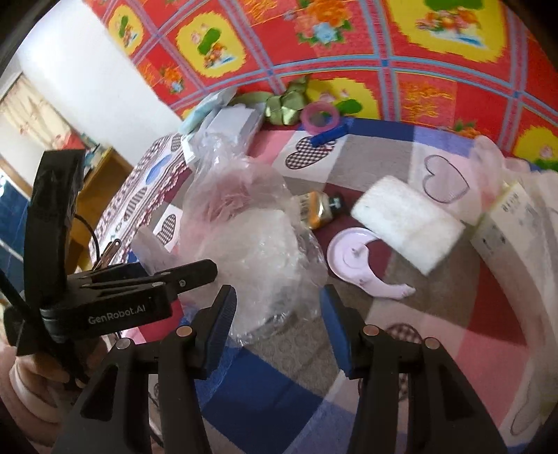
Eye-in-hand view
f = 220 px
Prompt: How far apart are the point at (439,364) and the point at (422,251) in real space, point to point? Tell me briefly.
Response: roughly 80 millimetres

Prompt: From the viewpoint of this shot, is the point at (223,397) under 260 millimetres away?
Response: yep

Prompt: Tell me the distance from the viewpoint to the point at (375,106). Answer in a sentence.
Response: That's 200 millimetres.

